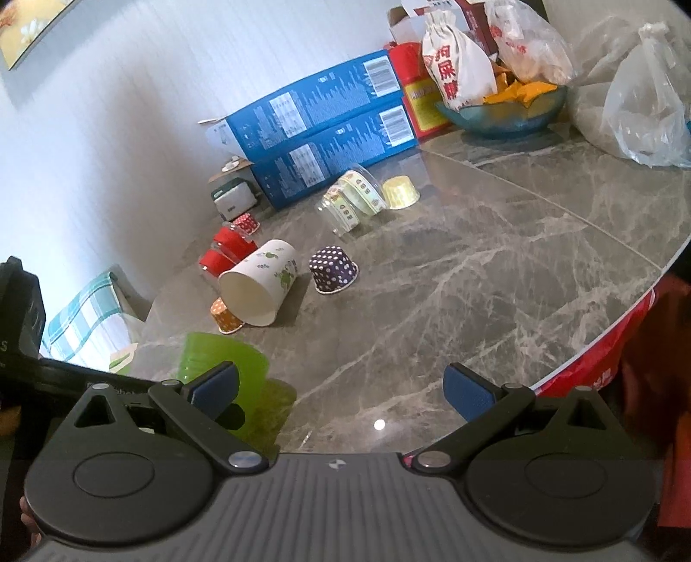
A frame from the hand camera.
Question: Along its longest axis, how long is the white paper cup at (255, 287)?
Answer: 0.088 meters

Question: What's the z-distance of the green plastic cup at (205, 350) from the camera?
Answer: 0.211 meters

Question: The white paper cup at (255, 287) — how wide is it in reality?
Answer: 0.059 meters

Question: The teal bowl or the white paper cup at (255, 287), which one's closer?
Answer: the white paper cup

